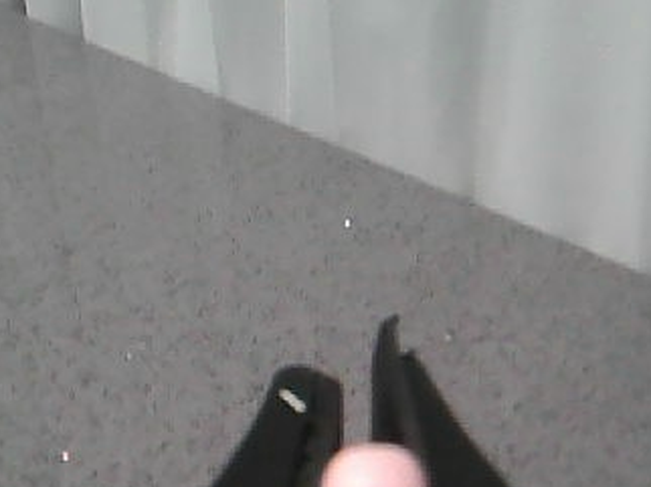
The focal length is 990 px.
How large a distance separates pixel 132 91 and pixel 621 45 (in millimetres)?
465

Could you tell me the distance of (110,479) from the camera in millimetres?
515

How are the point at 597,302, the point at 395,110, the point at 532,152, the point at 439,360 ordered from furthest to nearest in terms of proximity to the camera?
the point at 395,110
the point at 532,152
the point at 597,302
the point at 439,360

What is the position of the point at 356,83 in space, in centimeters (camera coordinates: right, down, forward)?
(2.4, -12.3, 76.0)

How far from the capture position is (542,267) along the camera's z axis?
66.5 cm

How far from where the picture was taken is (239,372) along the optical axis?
22.84 inches

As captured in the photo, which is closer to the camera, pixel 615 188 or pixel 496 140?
pixel 615 188

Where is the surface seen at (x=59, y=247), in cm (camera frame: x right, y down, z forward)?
(-18.3, 0.2, 68.9)

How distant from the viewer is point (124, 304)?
25.00 inches

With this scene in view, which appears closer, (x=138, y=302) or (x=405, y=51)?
(x=138, y=302)

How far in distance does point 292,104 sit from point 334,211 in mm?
142

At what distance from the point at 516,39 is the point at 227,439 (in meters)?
0.321

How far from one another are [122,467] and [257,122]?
1.291 feet

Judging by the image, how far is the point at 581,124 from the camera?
0.649 meters

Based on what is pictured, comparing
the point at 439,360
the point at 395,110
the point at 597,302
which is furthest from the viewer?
the point at 395,110

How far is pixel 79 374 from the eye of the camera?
1.907 ft

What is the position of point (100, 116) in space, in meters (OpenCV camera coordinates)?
(-0.195, -0.110, 0.856)

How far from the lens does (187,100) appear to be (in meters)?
0.883

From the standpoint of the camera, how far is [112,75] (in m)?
0.931

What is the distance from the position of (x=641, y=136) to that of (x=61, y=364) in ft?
1.239

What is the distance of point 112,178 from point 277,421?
68.8cm

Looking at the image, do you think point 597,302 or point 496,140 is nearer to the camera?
point 597,302

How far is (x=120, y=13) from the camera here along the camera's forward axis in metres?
0.947
